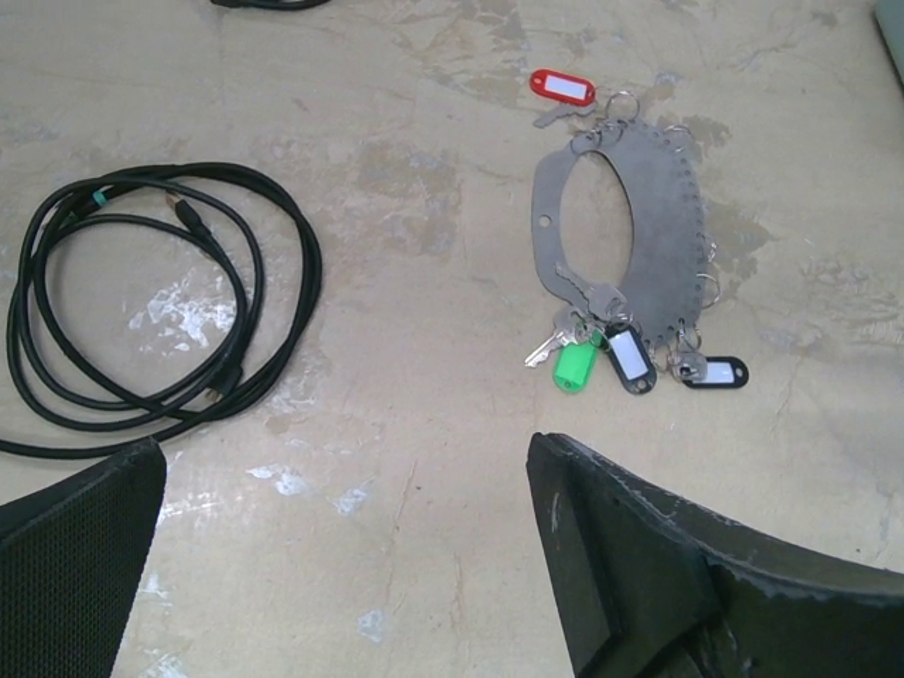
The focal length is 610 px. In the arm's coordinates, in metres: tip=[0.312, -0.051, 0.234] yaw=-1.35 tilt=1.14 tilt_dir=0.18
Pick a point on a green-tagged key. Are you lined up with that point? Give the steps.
Green-tagged key: pixel (575, 356)
Spot straight below the gripper: (337, 494)
Offset right in the picture ≈ 0.150 m
Offset up in the picture ≈ 0.086 m
Picture right, in the arm's axes = (cos(yaw), sin(yaw)) = (cos(-1.35), sin(-1.35)) = (0.219, -0.976)
Picture up, in the arm's axes = (-sin(yaw), cos(yaw)) = (0.976, 0.219)
Move = offset right · picture right + offset up · picture up = 0.150 · (0.219, -0.976) + 0.086 · (0.976, 0.219) = (0.117, -0.128) m
Target = tip + move = (0.312, -0.051) + (0.117, -0.128) = (0.429, -0.179) m
Distance to move = √(0.117² + (-0.128)²) = 0.173 m
Lined up (within 0.02 m)? 0.173 ≥ 0.02, so no
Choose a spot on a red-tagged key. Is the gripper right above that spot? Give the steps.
Red-tagged key: pixel (564, 88)
Spot straight below the gripper: (337, 494)
Offset right in the picture ≈ 0.156 m
Offset up in the picture ≈ 0.289 m
Picture right, in the arm's axes = (cos(yaw), sin(yaw)) = (cos(-1.35), sin(-1.35)) = (0.219, -0.976)
Picture up, in the arm's axes = (-sin(yaw), cos(yaw)) = (0.976, 0.219)
Move = offset right · picture right + offset up · picture up = 0.156 · (0.219, -0.976) + 0.289 · (0.976, 0.219) = (0.316, -0.089) m
Target = tip + move = (0.312, -0.051) + (0.316, -0.089) = (0.628, -0.140) m
Distance to move = √(0.316² + (-0.089)²) = 0.328 m
Lined up (within 0.02 m)? 0.328 ≥ 0.02, so no
